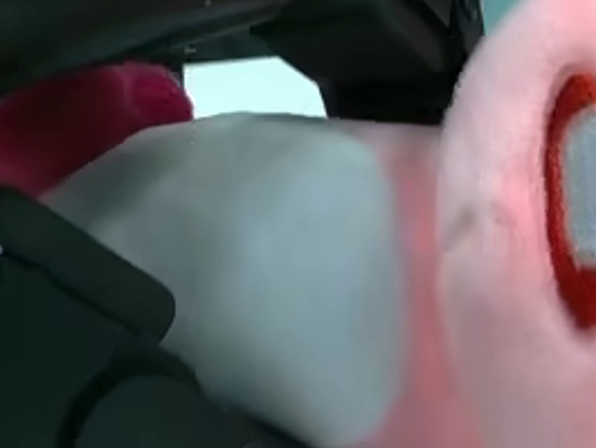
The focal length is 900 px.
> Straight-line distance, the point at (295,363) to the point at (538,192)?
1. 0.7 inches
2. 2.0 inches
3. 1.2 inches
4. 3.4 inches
3
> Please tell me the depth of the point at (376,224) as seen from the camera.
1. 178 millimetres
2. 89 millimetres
2
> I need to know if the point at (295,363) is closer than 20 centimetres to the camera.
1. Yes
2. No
1
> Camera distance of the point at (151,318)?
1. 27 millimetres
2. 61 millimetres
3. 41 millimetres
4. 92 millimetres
4
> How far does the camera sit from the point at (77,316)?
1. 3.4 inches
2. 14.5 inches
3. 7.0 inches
1
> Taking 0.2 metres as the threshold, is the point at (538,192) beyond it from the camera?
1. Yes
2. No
2
